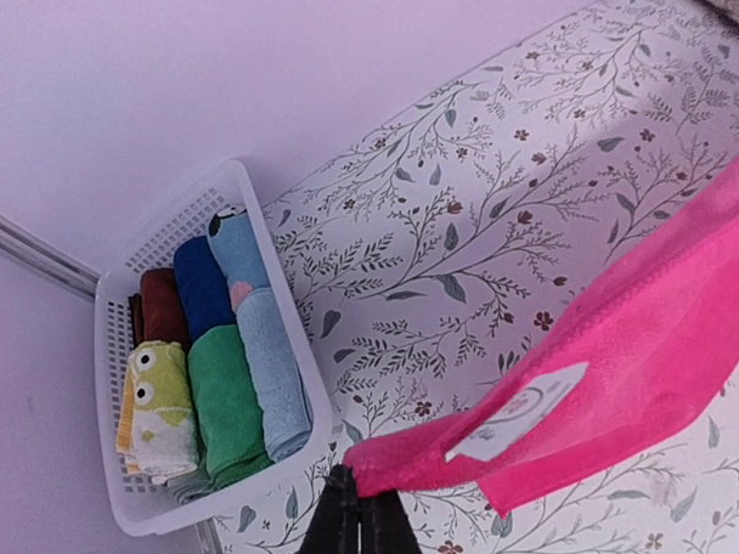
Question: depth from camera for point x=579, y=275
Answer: 335 mm.

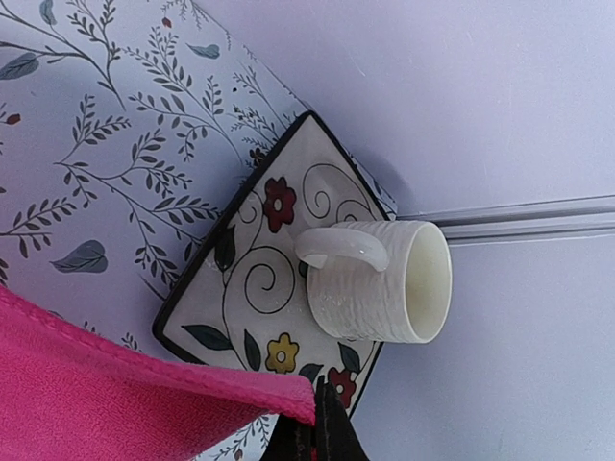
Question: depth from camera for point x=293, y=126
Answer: 245 mm.

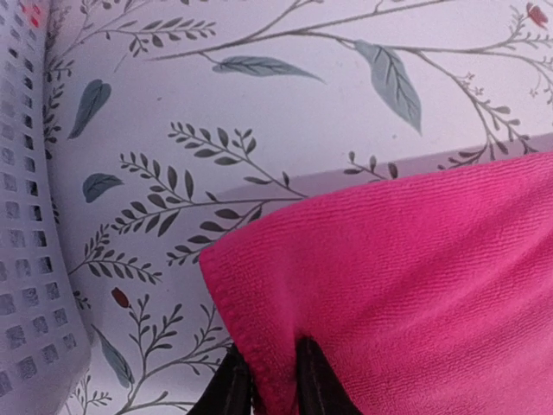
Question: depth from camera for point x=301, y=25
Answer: 100 mm.

